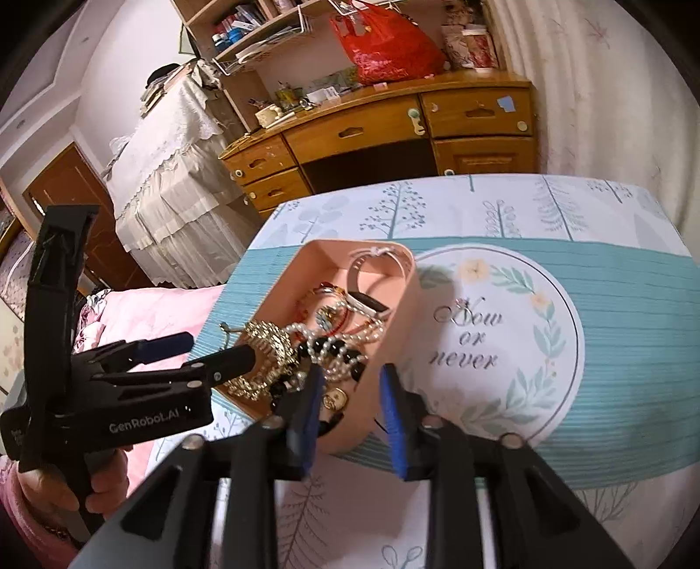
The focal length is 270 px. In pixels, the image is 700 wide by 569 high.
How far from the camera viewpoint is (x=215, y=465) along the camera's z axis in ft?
0.203

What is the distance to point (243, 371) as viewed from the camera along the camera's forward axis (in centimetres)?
15.4

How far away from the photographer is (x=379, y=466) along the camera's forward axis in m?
0.163

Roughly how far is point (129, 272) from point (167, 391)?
130.44 inches

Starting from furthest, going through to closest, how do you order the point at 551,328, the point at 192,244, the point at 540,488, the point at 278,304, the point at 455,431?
the point at 192,244, the point at 278,304, the point at 551,328, the point at 455,431, the point at 540,488

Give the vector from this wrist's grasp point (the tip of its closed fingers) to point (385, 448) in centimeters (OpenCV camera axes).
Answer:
(2.3, 6.8, 4.1)

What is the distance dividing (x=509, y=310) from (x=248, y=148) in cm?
106.0

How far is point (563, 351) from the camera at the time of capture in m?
0.155

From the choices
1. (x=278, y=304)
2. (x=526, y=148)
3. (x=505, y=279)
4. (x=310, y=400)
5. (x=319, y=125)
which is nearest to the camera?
(x=310, y=400)

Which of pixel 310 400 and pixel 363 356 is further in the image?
pixel 363 356

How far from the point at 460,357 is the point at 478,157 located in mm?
769

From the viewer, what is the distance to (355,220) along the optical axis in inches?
13.69

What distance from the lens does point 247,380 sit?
0.210 metres

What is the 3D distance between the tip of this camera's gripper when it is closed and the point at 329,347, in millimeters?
90

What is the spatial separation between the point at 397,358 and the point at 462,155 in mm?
776

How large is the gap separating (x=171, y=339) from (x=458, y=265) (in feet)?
0.878

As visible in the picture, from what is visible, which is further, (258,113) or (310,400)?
(258,113)

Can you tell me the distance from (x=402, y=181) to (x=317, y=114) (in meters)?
0.587

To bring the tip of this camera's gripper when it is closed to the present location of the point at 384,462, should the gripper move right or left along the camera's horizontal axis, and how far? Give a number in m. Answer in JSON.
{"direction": "right", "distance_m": 0.022}

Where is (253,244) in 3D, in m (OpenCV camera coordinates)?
(-0.163, -0.096, 0.418)

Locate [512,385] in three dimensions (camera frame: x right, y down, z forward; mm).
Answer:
(116, 60, 160)

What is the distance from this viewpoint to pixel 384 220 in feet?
1.060

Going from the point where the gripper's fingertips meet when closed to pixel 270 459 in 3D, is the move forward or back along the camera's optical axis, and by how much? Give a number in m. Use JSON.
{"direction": "back", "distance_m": 0.066}

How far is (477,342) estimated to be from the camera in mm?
191

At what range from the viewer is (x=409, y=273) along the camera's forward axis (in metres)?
0.208

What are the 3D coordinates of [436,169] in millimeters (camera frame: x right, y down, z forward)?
(288, -444, 791)
